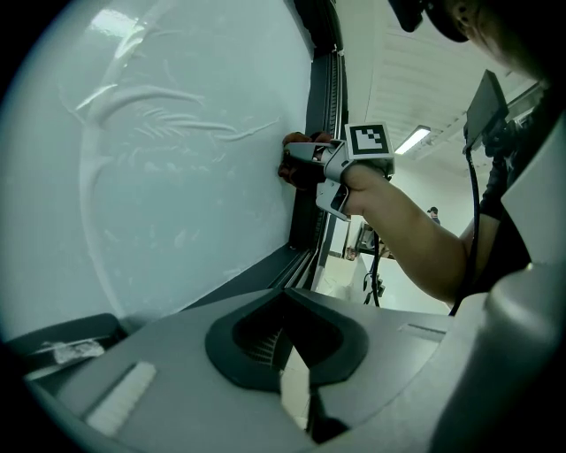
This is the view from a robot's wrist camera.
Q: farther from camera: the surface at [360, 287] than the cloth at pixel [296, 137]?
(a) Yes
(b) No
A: (a) Yes
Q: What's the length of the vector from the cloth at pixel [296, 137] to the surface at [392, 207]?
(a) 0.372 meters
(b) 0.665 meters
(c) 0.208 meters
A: (c) 0.208 meters
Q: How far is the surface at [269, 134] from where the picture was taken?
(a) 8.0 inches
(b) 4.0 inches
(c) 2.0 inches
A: (a) 8.0 inches
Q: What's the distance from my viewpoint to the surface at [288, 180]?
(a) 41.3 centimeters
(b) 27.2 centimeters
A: (b) 27.2 centimeters
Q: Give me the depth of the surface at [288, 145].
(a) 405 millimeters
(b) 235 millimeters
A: (b) 235 millimeters
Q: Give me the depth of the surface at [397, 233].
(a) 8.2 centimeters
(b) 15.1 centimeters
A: (b) 15.1 centimeters
